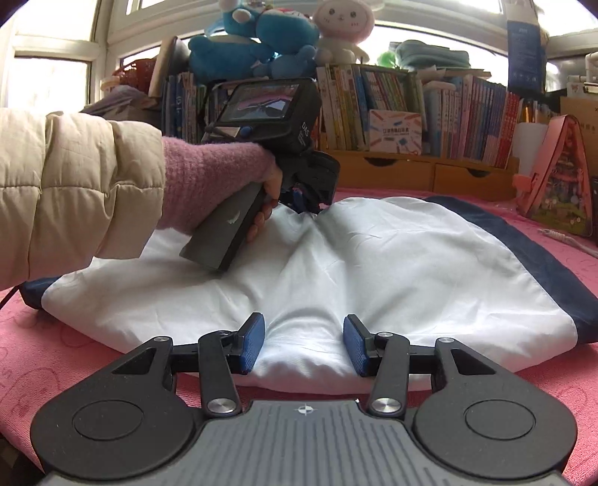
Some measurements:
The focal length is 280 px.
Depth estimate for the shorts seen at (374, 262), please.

19.3 centimeters

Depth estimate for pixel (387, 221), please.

22.8 centimeters

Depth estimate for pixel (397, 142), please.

54.0 centimeters

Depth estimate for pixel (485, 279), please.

17.6 centimeters

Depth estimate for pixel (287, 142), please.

20.7 centimeters

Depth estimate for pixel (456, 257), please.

19.1 centimeters

